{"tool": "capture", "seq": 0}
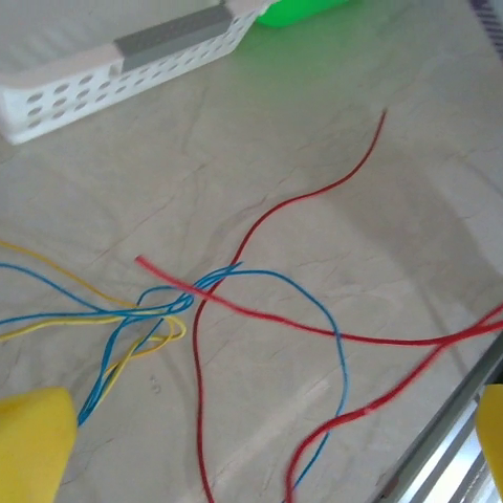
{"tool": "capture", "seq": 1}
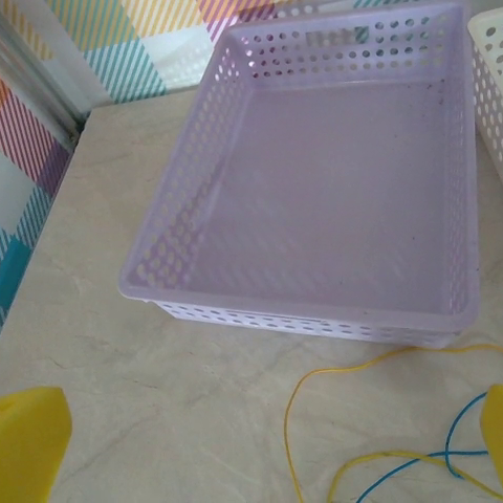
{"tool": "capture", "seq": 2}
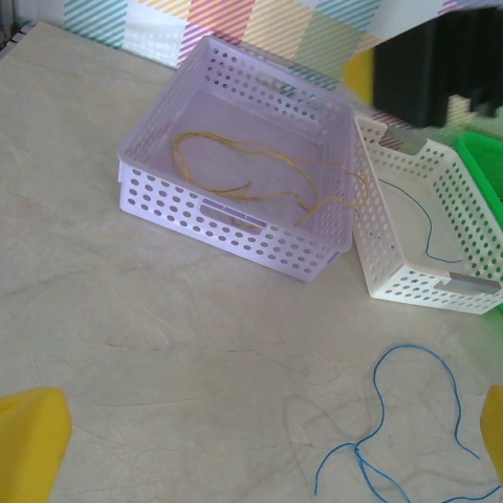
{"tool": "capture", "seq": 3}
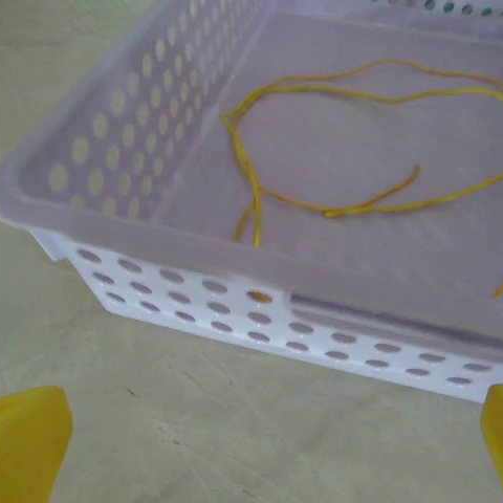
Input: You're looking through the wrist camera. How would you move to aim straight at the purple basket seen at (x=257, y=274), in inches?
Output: left by 0.2 in and up by 0.9 in
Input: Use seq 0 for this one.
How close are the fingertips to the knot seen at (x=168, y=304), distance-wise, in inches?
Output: 7.6 in
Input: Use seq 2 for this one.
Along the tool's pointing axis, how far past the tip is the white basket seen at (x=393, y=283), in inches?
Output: 14.0 in
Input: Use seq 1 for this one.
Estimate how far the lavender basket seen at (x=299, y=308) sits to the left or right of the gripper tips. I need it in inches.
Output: right by 0.7 in
